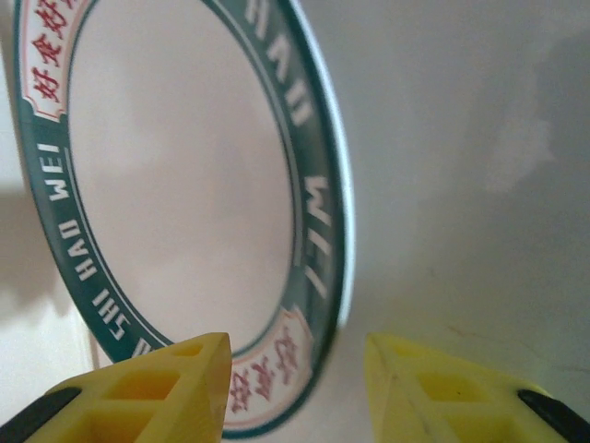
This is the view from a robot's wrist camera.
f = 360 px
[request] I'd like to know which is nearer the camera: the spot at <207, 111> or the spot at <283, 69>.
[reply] the spot at <283, 69>
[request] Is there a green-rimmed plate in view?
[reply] yes
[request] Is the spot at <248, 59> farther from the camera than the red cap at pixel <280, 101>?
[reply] no red cap in view
